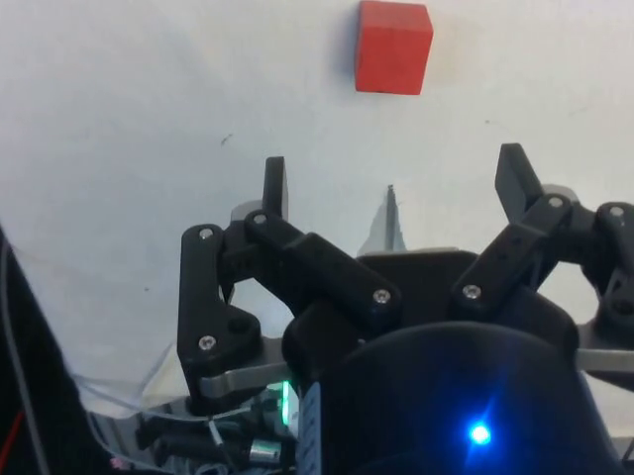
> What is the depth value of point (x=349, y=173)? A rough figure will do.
55 centimeters.
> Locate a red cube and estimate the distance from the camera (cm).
(x=393, y=46), 42 centimeters
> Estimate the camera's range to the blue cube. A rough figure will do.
Can't see any blue cube.
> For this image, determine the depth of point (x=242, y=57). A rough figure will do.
48 centimeters.
